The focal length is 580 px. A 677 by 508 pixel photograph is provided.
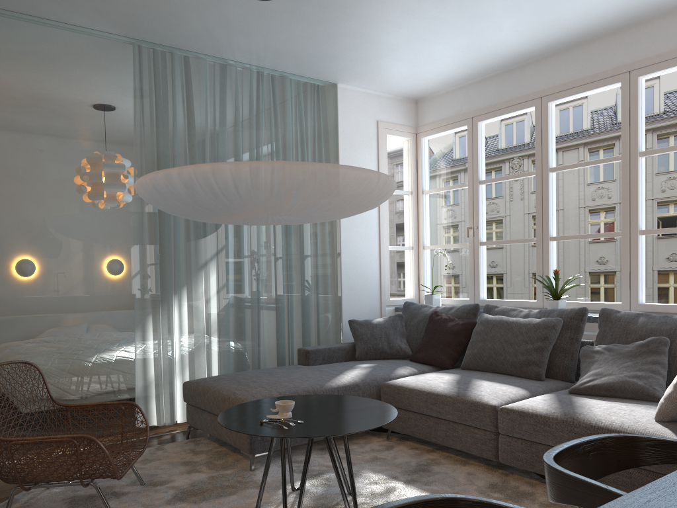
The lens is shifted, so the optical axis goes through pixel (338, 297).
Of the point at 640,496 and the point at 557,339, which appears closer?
the point at 640,496

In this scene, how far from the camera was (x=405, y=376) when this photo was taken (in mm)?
4092

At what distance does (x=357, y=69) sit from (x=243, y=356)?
249 centimetres

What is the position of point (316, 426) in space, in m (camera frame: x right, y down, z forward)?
(-0.10, 0.55, 2.51)

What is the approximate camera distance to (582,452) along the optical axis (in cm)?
154

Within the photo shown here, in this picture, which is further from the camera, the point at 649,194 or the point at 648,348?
the point at 649,194

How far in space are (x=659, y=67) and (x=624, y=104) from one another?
300 mm

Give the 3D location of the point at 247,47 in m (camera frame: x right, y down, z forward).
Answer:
(-0.66, -1.82, 4.26)

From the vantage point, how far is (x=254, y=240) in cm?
463

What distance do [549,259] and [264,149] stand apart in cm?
241

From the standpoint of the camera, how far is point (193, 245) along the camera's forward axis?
433 centimetres

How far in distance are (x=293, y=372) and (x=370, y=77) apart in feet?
8.49

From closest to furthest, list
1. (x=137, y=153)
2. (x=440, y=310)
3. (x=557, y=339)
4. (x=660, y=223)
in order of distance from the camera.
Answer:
(x=557, y=339) < (x=137, y=153) < (x=440, y=310) < (x=660, y=223)

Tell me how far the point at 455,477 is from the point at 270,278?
7.41 ft

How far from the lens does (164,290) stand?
13.8ft

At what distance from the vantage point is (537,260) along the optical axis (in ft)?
15.2

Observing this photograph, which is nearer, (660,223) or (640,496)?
(640,496)

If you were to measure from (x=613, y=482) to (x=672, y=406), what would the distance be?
0.43 meters

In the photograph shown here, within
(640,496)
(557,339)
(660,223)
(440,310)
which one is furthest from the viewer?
(660,223)

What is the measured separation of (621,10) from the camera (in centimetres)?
378

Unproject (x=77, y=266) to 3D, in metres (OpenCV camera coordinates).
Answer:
(-1.72, -0.20, 3.85)

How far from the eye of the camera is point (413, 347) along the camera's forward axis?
4.72 metres

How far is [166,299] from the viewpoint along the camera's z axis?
4.22m
